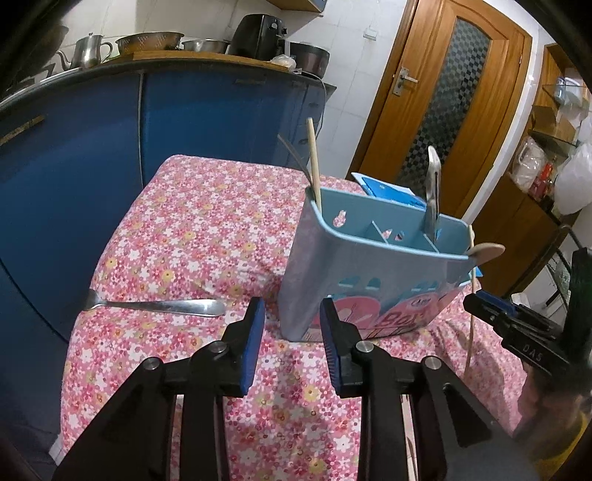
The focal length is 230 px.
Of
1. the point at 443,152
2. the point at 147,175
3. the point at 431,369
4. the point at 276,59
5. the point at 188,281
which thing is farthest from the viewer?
the point at 443,152

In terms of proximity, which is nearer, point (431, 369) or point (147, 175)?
point (431, 369)

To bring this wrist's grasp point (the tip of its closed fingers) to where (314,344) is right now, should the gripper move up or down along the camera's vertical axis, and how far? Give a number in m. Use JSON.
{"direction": "down", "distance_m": 0.049}

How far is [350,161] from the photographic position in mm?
1437

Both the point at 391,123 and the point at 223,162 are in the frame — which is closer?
the point at 223,162

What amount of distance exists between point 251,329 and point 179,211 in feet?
0.745

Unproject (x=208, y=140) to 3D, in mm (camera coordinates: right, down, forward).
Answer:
(-247, -303, 562)

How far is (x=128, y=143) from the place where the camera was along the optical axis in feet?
1.086

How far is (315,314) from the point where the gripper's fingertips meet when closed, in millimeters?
35

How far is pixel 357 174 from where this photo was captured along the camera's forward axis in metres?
0.502

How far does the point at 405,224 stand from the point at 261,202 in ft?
0.660

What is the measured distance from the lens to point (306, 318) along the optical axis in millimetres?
163

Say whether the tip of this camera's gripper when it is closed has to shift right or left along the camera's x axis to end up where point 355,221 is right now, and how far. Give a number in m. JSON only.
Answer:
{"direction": "right", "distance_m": 0.050}

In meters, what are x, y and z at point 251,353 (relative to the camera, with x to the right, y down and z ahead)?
(-0.017, 0.042, 0.081)

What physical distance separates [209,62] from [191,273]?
0.509 m

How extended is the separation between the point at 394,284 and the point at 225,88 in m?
0.635

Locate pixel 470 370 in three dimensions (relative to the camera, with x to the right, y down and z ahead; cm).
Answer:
(21.1, 14.9, 18.0)

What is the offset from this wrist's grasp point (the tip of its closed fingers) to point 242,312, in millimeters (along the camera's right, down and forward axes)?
(-46, 23, 60)

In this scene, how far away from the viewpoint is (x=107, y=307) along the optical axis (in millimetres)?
147

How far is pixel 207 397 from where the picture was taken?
5.3 cm

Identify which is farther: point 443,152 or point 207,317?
point 443,152

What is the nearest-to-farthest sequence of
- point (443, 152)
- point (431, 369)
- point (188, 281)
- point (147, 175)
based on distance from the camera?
point (431, 369)
point (188, 281)
point (147, 175)
point (443, 152)

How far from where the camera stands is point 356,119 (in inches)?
49.46

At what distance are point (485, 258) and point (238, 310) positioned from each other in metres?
0.217

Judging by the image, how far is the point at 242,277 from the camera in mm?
215

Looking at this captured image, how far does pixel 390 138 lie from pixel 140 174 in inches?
49.61

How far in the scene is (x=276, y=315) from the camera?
0.652 feet
